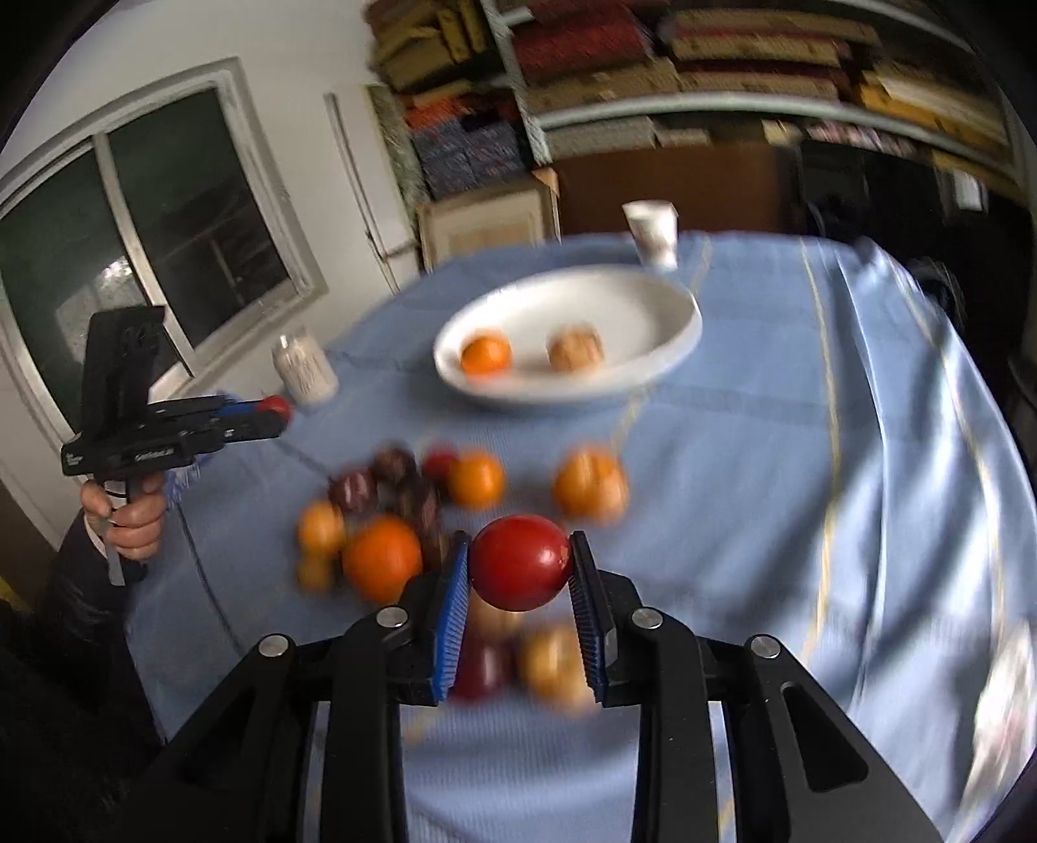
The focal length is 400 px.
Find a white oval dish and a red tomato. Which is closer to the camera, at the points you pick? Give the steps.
White oval dish: pixel (646, 320), depth ≈ 38.8 cm
Red tomato: pixel (520, 554), depth ≈ 10.7 cm
Depths: 10.7 < 38.8
Closer to the camera: red tomato
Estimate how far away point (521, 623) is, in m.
0.173
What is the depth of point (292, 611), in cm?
22.7
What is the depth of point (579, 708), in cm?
15.2
